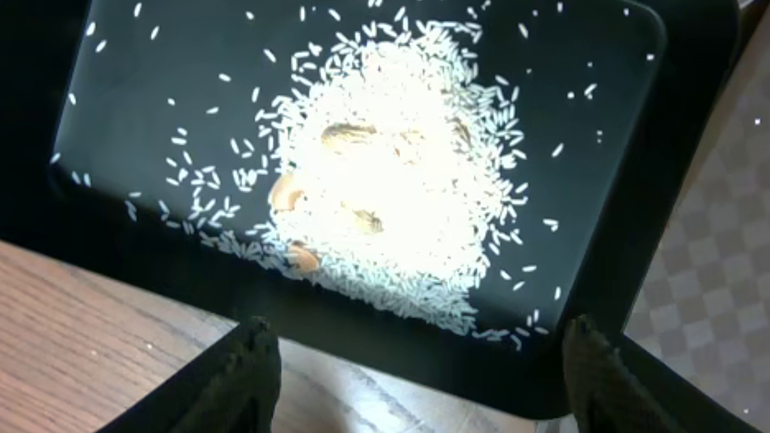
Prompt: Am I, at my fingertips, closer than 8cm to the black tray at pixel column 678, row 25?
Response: nope

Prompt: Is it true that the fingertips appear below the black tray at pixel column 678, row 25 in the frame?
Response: yep

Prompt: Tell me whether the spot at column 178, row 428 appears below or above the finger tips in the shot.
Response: below

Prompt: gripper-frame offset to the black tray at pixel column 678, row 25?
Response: 11.0cm to the right, then 2.3cm up, then 15.3cm forward

